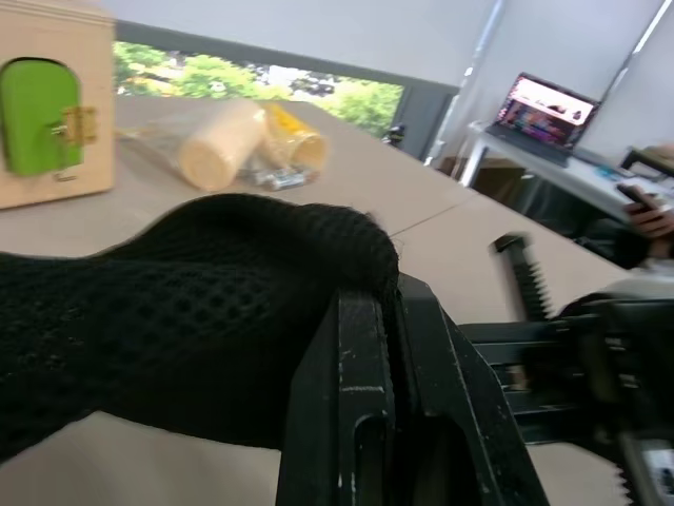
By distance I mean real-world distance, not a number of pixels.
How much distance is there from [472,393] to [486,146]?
4.520 ft

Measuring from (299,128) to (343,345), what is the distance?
0.41 metres

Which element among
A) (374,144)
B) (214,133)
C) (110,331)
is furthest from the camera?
(374,144)

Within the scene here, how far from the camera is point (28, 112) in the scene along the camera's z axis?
244mm

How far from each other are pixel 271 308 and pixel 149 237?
0.05 metres

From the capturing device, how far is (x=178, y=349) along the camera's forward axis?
0.08 meters

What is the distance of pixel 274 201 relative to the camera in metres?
0.10

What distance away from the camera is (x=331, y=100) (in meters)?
1.16

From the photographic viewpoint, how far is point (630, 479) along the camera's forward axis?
0.356 ft

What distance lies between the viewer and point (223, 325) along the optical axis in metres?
0.08

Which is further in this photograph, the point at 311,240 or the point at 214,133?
the point at 214,133

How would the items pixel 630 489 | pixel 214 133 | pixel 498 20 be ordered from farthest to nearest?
pixel 498 20
pixel 214 133
pixel 630 489

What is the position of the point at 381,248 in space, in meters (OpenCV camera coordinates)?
(0.009, -0.001, 0.086)

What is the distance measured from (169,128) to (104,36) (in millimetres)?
126

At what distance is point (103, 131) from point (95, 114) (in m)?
0.01

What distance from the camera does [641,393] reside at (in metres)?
0.11

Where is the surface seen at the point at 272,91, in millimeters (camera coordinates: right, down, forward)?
(-151, -381, 960)

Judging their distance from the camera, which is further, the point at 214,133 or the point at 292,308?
the point at 214,133

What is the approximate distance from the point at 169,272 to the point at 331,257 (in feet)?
0.11

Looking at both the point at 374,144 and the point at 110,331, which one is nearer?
the point at 110,331

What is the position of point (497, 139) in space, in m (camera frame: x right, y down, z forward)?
(0.490, -0.354, 1.265)

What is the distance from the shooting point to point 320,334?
7.1cm

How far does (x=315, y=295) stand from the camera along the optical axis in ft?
0.28
